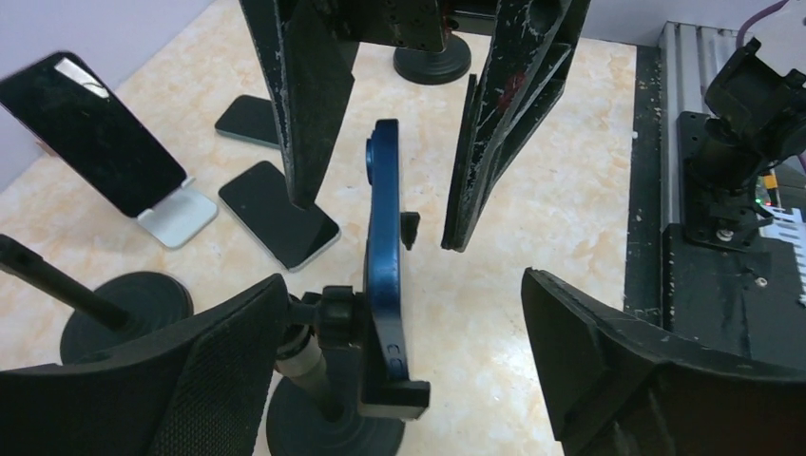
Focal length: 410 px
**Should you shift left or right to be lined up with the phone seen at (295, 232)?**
Left

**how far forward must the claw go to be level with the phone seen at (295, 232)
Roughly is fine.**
Approximately 194 mm

